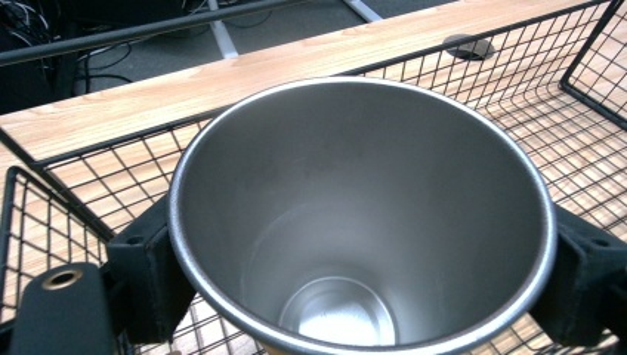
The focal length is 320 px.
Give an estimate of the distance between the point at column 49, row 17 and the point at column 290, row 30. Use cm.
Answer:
roughly 100.6cm
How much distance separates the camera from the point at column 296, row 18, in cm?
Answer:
roughly 164.3cm
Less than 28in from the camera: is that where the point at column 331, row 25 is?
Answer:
nope
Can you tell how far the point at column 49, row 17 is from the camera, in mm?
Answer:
roughly 1308mm
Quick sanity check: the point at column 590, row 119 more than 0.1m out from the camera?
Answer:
yep
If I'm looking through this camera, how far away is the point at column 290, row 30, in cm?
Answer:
roughly 156.7cm
